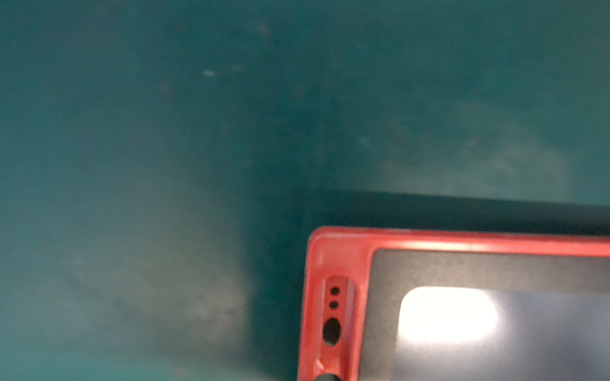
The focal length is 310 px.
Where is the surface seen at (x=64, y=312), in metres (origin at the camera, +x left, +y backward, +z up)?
(0.076, -0.093, -0.036)

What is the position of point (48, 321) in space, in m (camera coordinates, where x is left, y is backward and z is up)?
(0.083, -0.095, -0.039)

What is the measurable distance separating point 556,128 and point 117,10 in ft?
0.331

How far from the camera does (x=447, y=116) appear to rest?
0.242 ft

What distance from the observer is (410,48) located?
71mm

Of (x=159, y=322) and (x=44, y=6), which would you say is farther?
(x=159, y=322)

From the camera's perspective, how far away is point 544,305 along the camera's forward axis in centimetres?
8.1

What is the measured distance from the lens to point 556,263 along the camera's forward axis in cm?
7.8

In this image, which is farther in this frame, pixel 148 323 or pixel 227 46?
pixel 148 323

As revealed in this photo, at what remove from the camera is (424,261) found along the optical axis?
0.079m

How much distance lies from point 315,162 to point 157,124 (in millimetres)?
40

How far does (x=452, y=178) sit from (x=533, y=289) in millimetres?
36

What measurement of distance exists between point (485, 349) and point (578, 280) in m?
0.029

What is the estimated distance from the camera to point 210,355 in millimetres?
95

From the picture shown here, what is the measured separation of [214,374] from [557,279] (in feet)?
0.337

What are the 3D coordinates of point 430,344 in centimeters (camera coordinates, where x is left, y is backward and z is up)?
(-3.5, -8.5, -4.1)

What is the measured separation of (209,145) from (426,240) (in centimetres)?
5.9

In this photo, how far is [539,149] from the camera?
0.074 metres

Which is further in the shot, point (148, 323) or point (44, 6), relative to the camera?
point (148, 323)

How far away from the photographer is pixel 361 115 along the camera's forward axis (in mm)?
75

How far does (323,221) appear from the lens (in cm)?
8.2
